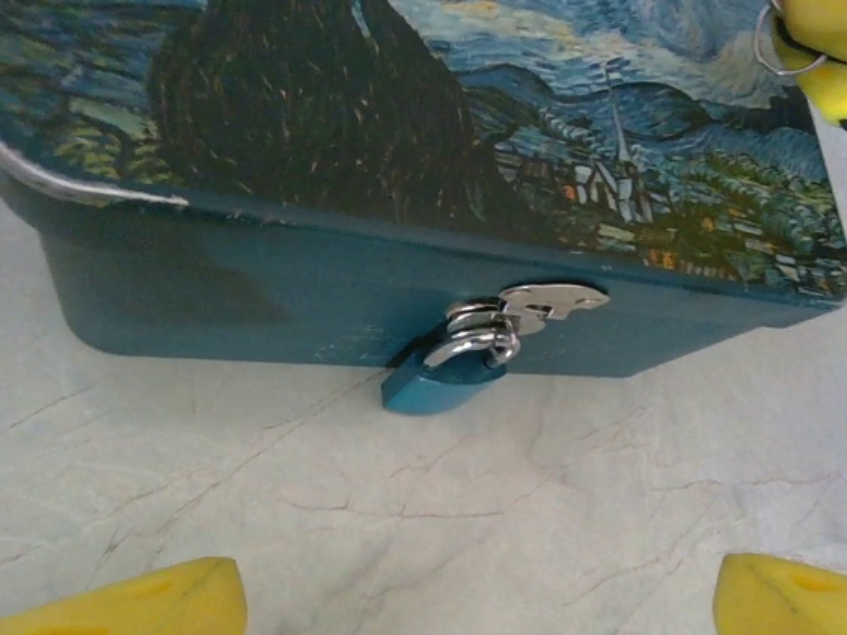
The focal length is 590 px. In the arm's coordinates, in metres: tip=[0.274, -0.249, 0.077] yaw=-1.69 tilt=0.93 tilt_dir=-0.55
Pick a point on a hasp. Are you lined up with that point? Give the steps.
Hasp: at (552, 300)
Where the gripper would land if it went straight down: (356, 589)
Offset right in the picture ≈ 0.013 m
Offset up in the picture ≈ 0.051 m
Picture right, in the arm's axes = (cos(yaw), sin(yaw)) = (cos(-1.69), sin(-1.69)) = (-0.119, -0.993)
Picture up, in the arm's axes = (-sin(yaw), cos(yaw)) = (0.993, -0.119)
Move = offset right × picture right + offset up × picture up = 0.013 × (-0.119, -0.993) + 0.051 × (0.993, -0.119) = (0.049, -0.019) m
Target = tip + move = (0.274, -0.249) + (0.049, -0.019) = (0.323, -0.268) m
Distance to move = √(0.049² + (-0.019)²) = 0.053 m
Lined up (within 0.02 m)? 0.053 ≥ 0.02, so no
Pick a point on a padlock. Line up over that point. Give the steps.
Padlock: at (440, 380)
Where the gripper would land if it went straight down: (356, 589)
Offset right in the picture ≈ 0.008 m
Offset up in the picture ≈ 0.045 m
Picture right, in the arm's axes = (cos(yaw), sin(yaw)) = (cos(-1.69), sin(-1.69)) = (-0.119, -0.993)
Picture up, in the arm's axes = (-sin(yaw), cos(yaw)) = (0.993, -0.119)
Move = offset right × picture right + offset up × picture up = 0.008 × (-0.119, -0.993) + 0.045 × (0.993, -0.119) = (0.044, -0.013) m
Target = tip + move = (0.274, -0.249) + (0.044, -0.013) = (0.318, -0.262) m
Distance to move = √(0.044² + (-0.013)²) = 0.046 m
Lined up before moving (within 0.02 m)? 0.046 ≥ 0.02, so no
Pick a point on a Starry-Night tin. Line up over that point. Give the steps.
Starry-Night tin: at (452, 121)
Where the gripper would land if it went straight down: (356, 589)
Offset right in the picture ≈ -0.015 m (measured in the arm's xy plane; from this camera angle, the point appears right of the landing spot)
Offset up in the picture ≈ 0.071 m
Picture right, in the arm's axes = (cos(yaw), sin(yaw)) = (cos(-1.69), sin(-1.69)) = (-0.119, -0.993)
Picture up, in the arm's axes = (-sin(yaw), cos(yaw)) = (0.993, -0.119)
Move = offset right × picture right + offset up × picture up = -0.015 × (-0.119, -0.993) + 0.071 × (0.993, -0.119) = (0.072, 0.006) m
Target = tip + move = (0.274, -0.249) + (0.072, 0.006) = (0.346, -0.243) m
Distance to move = √(0.072² + 0.006²) = 0.072 m
Lined up before moving (within 0.02 m)? 0.072 ≥ 0.02, so no
